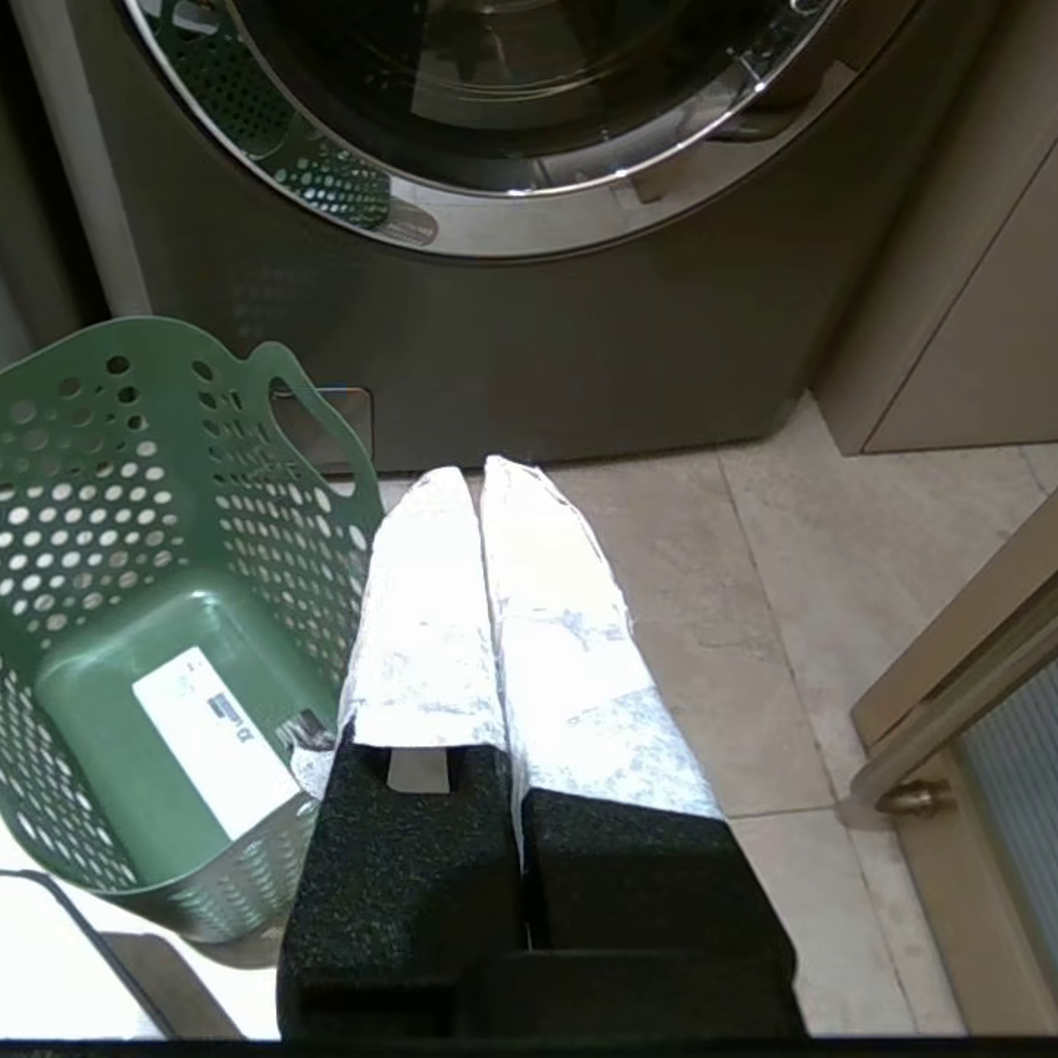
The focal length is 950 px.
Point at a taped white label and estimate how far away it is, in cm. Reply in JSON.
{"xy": [240, 776], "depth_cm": 78.8}
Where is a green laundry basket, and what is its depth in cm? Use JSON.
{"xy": [116, 563], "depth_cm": 82.5}
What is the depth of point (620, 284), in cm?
77.2
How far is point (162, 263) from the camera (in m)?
0.735
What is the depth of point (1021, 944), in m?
0.620
